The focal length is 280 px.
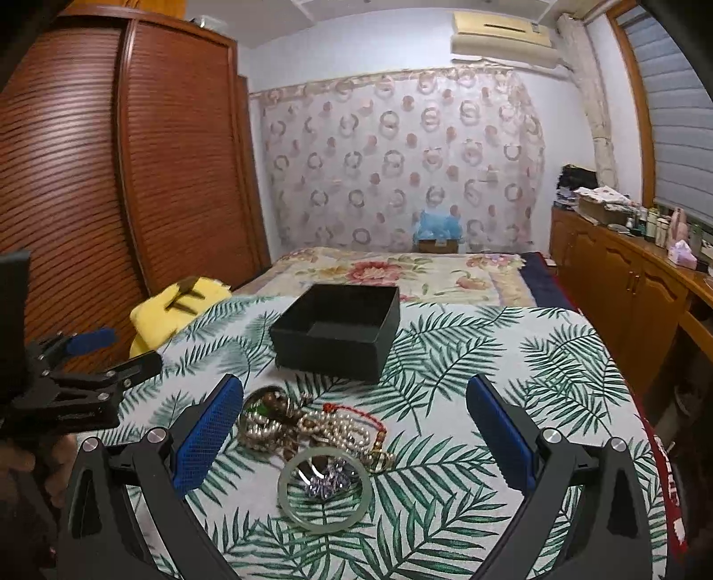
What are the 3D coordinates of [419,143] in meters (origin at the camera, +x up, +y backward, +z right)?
(1.195, -1.811, 0.487)

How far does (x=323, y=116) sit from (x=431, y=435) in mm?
2316

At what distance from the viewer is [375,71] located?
160.2cm

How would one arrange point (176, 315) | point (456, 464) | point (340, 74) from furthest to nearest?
point (340, 74) > point (176, 315) > point (456, 464)

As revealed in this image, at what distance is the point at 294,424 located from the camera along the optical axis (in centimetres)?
22.9

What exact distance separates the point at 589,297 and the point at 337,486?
179.8cm

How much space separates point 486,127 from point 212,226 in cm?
196.3

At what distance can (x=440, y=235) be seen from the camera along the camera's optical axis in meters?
1.96

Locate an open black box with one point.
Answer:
[339, 330]

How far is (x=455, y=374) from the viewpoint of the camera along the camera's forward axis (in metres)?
0.28

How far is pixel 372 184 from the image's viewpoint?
2.04 meters

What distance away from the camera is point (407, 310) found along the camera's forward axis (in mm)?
407

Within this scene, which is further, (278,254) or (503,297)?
(278,254)

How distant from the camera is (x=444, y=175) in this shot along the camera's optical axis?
6.171 feet

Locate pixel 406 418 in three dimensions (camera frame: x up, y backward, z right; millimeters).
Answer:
(-110, -239, 48)

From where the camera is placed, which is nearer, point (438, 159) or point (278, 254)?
point (438, 159)

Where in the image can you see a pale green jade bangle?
(324, 490)

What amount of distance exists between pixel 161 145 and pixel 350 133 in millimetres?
1533

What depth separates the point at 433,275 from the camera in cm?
123.6
